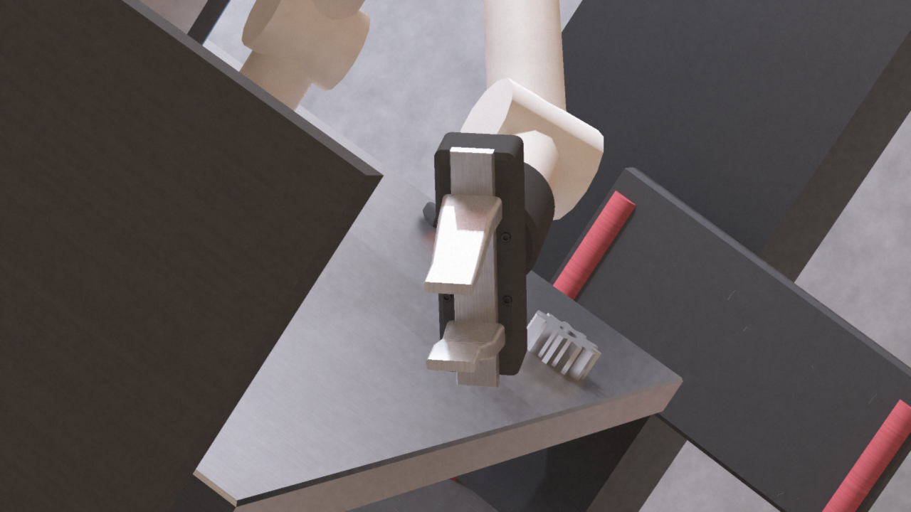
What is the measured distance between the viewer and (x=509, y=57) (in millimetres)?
1563

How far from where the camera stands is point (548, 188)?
1472 millimetres

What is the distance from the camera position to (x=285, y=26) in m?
1.768

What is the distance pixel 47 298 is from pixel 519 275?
36.1 cm

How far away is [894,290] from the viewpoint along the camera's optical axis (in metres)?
4.648

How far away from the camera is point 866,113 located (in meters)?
3.137

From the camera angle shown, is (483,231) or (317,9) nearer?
(483,231)

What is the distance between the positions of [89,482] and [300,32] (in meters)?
0.699

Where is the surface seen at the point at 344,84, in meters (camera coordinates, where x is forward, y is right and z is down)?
(4.310, -0.165, -0.256)

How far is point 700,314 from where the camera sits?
9.907ft

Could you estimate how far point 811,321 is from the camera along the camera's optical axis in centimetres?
296.9

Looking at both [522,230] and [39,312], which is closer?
[39,312]

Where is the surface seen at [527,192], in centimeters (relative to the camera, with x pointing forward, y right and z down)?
(144.8, 3.6, -3.2)

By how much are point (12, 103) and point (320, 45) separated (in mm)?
669

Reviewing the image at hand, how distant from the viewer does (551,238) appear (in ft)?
10.414

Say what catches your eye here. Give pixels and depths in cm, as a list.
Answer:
- gear (561, 345): 183.3 cm

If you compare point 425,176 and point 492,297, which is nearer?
point 492,297

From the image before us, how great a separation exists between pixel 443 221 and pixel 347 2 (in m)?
0.428
